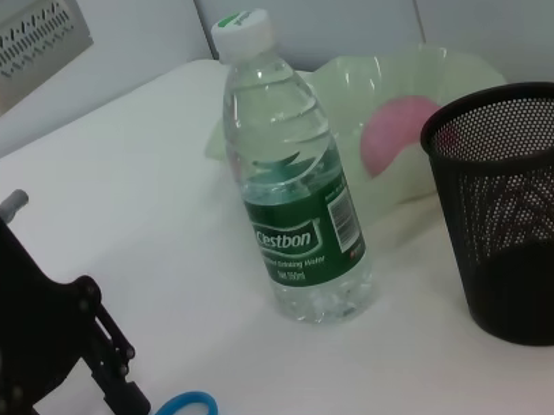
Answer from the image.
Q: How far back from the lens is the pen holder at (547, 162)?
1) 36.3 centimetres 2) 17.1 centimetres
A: 1
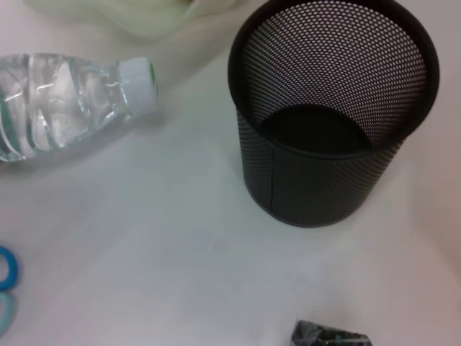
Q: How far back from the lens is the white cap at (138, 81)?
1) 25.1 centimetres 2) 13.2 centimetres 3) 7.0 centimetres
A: 1
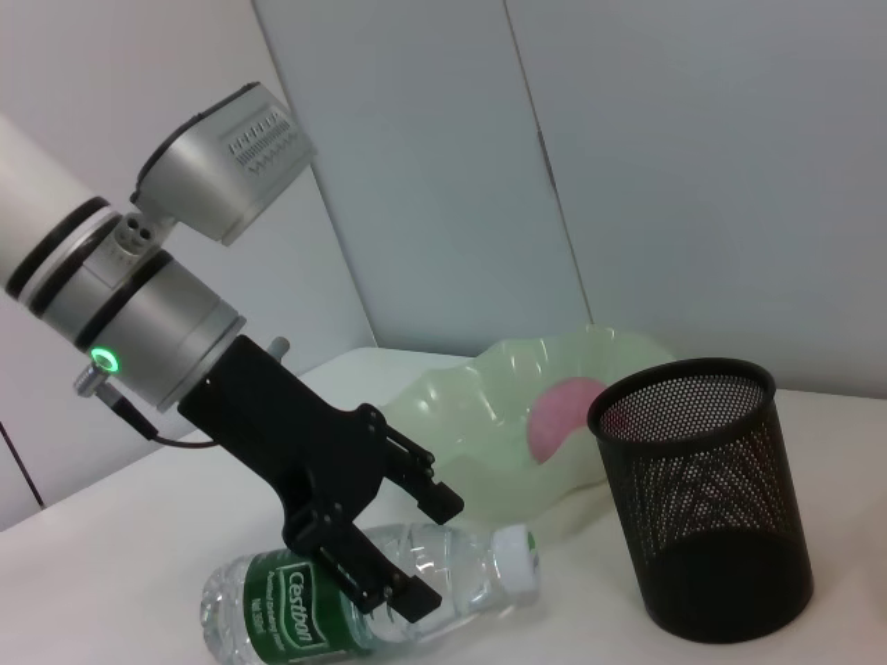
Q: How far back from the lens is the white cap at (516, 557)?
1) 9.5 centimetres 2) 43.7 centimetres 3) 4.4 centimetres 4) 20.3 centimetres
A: 2
